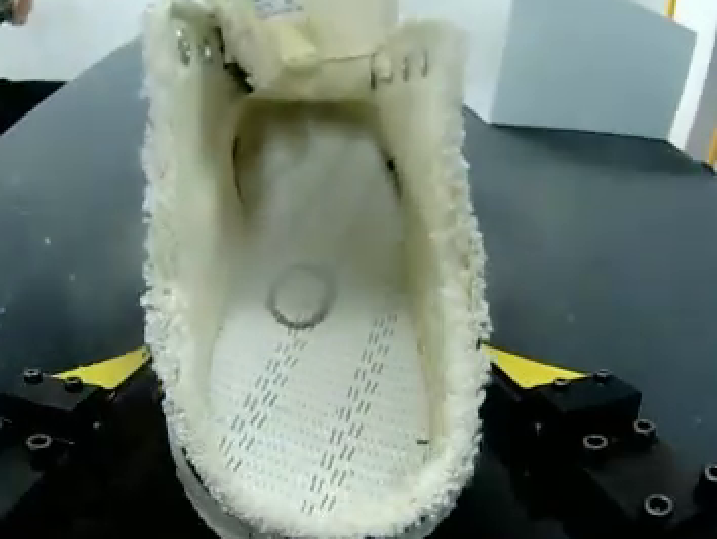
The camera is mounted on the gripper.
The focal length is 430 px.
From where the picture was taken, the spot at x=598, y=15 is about 28.7 centimetres away.
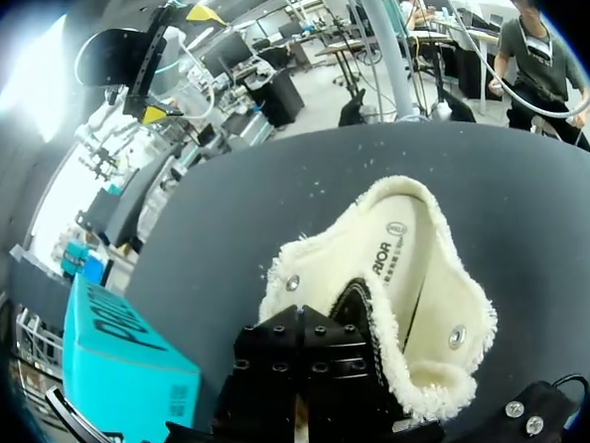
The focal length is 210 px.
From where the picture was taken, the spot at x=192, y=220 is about 35.4 centimetres away.
